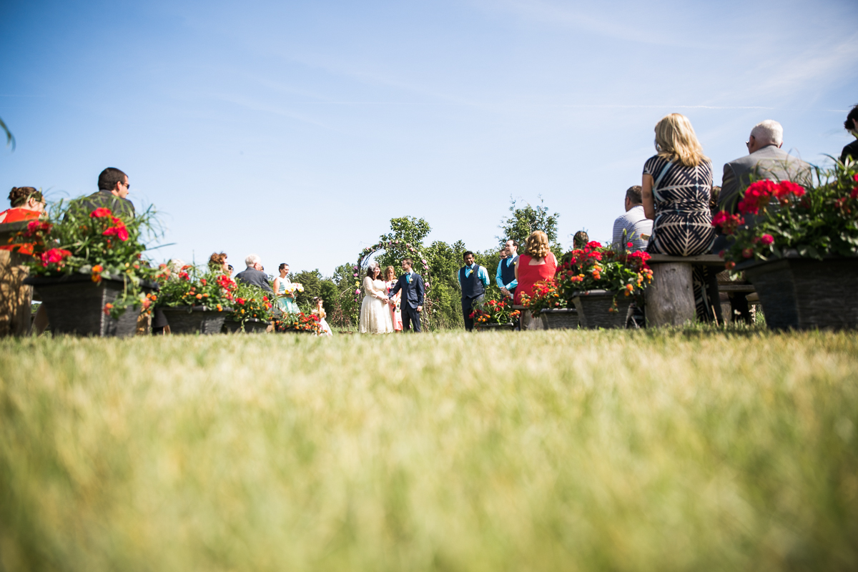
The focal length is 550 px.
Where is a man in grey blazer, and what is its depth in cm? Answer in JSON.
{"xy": [760, 164], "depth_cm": 322.4}
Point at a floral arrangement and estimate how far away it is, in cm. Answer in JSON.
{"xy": [94, 249], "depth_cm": 302.5}
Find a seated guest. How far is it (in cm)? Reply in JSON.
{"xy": [681, 202], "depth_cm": 360.8}
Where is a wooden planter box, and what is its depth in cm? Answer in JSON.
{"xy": [84, 305], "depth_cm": 307.9}
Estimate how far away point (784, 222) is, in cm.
261.3
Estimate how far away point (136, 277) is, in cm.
317.6
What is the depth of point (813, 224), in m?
2.512
